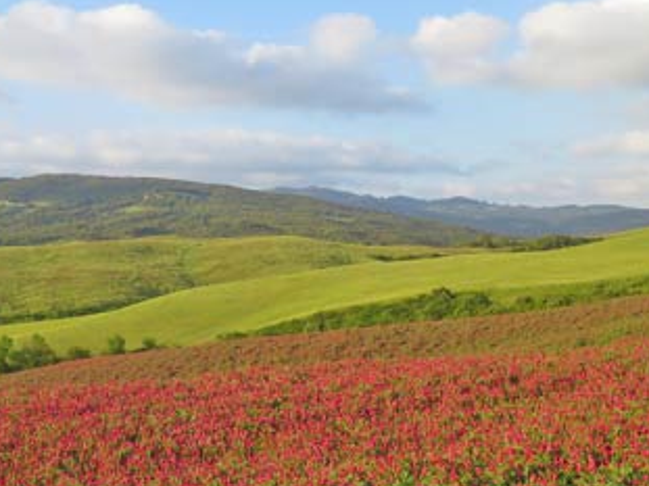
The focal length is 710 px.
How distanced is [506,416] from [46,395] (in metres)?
12.7

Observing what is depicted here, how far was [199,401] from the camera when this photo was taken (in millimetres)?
18046

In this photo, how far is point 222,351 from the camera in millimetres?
30044

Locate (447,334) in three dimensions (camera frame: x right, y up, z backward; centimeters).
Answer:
(482, -374, -3020)

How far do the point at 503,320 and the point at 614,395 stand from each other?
1791cm

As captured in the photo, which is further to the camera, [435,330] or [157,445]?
[435,330]

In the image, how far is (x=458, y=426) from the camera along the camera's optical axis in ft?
45.8

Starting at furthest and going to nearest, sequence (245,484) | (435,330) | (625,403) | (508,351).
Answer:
1. (435,330)
2. (508,351)
3. (625,403)
4. (245,484)

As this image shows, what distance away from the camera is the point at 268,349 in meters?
29.4

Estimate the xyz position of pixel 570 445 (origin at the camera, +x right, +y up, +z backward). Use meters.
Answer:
(3.66, -3.09, -11.69)

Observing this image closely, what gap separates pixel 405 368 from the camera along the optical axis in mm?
20156

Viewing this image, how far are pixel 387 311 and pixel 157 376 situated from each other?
24681 mm

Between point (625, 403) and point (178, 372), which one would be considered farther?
point (178, 372)

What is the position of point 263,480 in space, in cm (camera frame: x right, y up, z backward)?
(-103, -393, -1177)

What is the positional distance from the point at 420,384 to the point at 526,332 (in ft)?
41.4

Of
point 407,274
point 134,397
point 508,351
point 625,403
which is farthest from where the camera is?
point 407,274

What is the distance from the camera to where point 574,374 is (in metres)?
18.1

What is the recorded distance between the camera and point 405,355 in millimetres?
26023

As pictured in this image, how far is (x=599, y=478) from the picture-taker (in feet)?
34.5

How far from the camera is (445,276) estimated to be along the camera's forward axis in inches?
2546

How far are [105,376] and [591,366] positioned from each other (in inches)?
682

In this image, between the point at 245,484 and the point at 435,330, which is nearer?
the point at 245,484

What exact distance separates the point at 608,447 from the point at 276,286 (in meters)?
61.7
